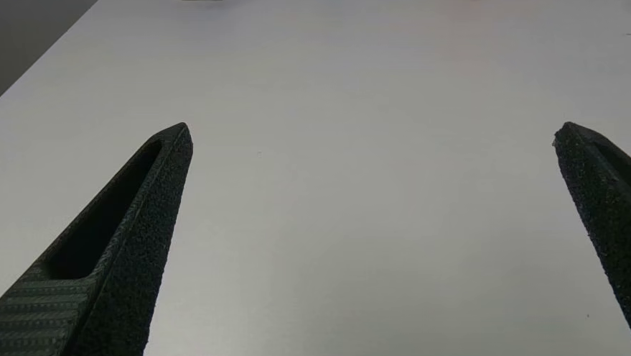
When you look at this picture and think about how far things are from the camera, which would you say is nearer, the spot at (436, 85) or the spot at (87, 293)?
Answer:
The nearer one is the spot at (87, 293).
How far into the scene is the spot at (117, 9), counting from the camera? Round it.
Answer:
20in, roughly.
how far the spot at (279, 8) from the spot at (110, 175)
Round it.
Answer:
The distance is about 11in.
